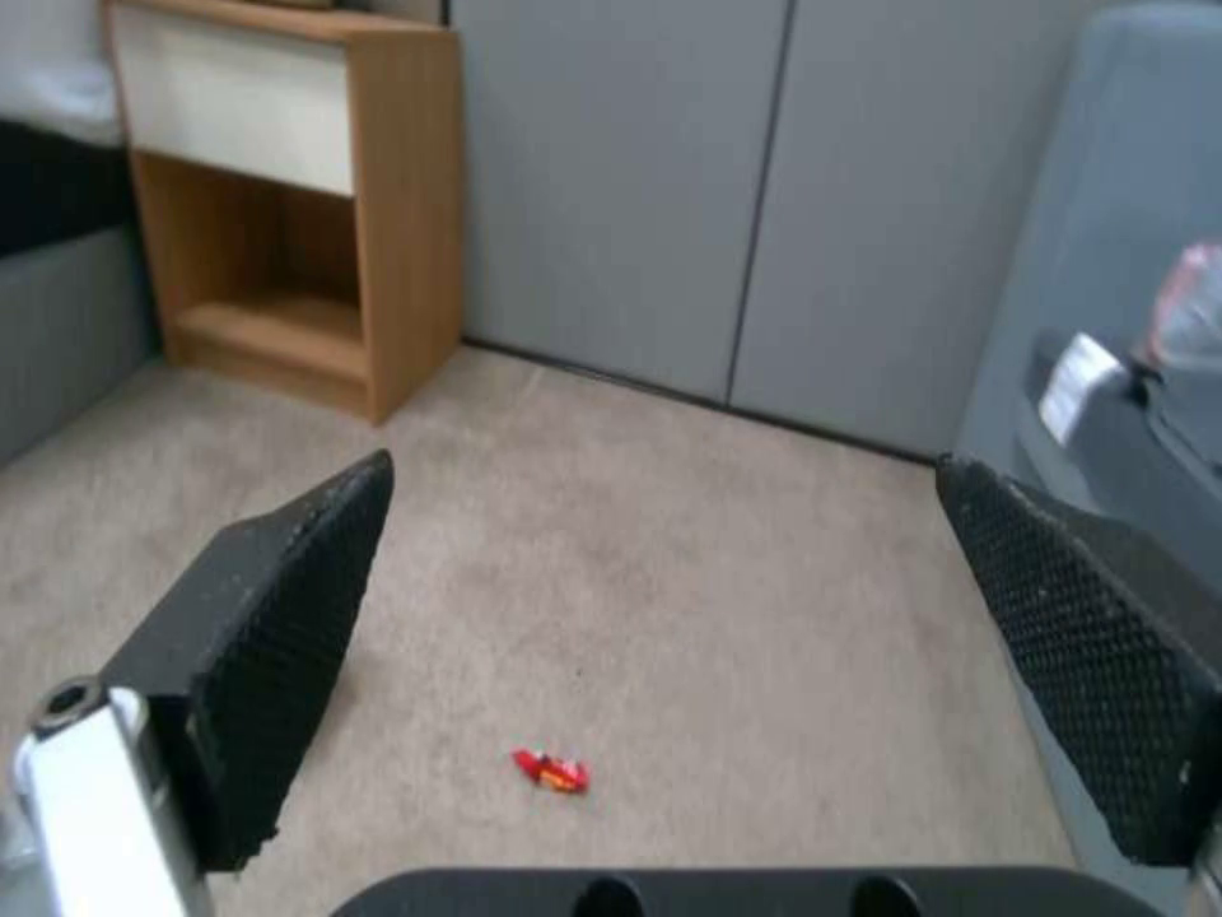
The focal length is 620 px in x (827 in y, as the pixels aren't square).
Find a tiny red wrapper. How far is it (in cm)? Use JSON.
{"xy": [550, 771], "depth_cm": 60.4}
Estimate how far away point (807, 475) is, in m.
1.10
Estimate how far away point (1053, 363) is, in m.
0.74
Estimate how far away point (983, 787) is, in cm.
65.8
